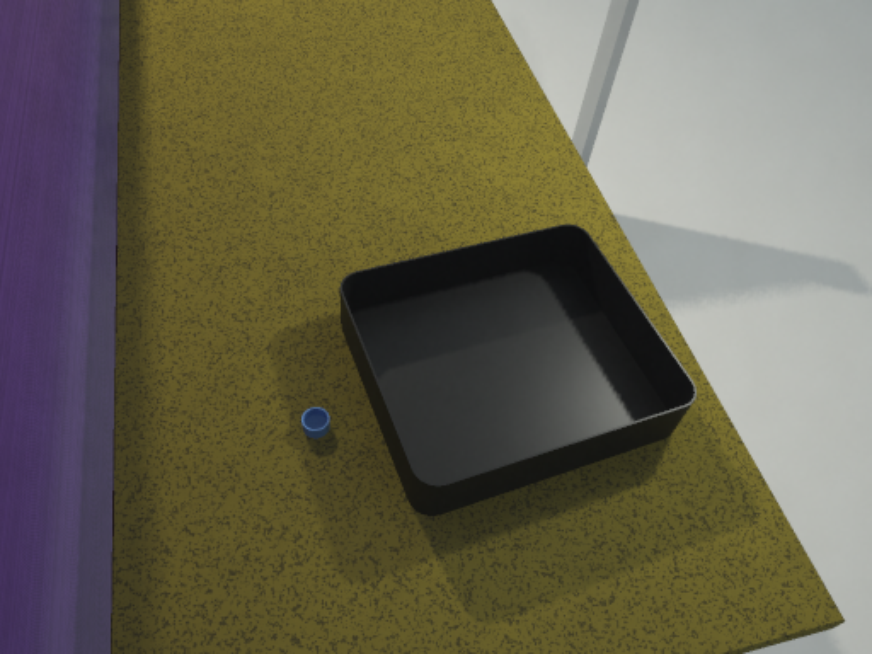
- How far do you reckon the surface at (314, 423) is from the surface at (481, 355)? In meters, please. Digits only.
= 0.231
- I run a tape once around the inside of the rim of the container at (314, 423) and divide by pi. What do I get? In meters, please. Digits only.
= 0.028
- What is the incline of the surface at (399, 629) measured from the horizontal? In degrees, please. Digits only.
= 0
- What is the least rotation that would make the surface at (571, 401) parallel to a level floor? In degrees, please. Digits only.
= 0
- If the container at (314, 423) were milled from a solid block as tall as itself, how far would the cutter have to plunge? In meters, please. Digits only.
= 0.013
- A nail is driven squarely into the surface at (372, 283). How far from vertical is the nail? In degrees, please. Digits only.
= 90
